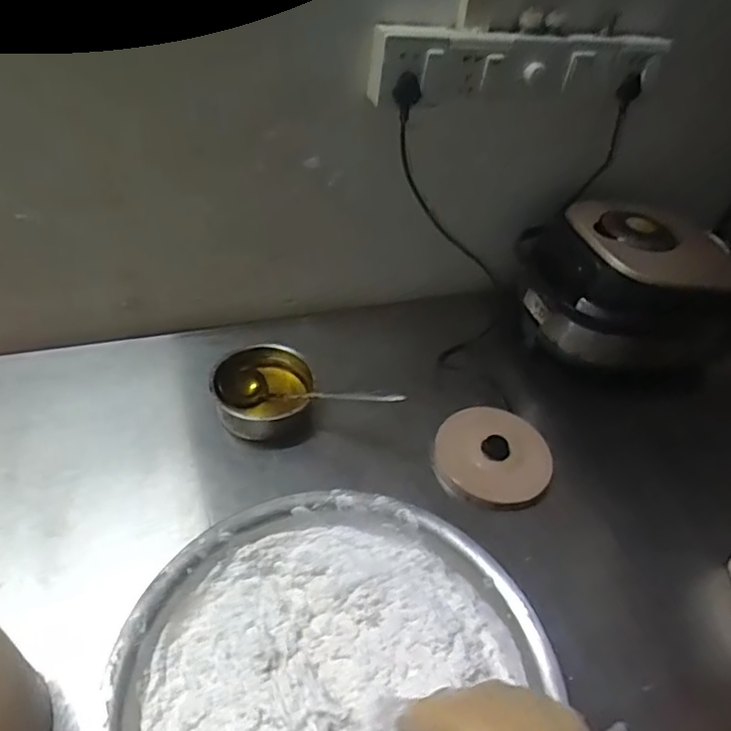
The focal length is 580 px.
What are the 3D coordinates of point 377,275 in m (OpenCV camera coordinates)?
(0.019, -0.137, 0.890)

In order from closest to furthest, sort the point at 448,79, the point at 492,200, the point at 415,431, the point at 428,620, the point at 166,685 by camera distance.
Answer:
the point at 166,685 → the point at 428,620 → the point at 448,79 → the point at 492,200 → the point at 415,431

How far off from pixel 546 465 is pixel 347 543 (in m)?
0.317

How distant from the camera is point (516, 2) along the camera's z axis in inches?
28.31

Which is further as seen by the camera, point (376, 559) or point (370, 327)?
point (370, 327)

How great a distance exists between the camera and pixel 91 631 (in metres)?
0.592

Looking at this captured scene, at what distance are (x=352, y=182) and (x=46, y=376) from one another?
0.539m

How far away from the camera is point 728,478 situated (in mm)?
842

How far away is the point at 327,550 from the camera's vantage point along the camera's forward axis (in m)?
0.609

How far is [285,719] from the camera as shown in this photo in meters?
0.444

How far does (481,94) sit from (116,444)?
2.227 ft

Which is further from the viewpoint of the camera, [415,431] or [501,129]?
[415,431]

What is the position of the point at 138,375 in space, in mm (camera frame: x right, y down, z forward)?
(-354, 16, 908)

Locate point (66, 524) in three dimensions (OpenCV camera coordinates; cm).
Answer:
(-35.0, 18.7, 68.2)

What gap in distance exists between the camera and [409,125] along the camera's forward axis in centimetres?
76.0

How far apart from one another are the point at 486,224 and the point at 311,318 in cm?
31.8

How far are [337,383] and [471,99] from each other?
0.470 metres

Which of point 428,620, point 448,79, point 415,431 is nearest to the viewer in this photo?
point 428,620

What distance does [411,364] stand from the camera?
37.51 inches

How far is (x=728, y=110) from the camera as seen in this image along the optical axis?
1.024 meters

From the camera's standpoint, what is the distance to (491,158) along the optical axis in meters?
0.818

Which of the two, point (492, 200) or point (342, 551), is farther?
point (492, 200)

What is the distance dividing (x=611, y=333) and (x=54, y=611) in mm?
769
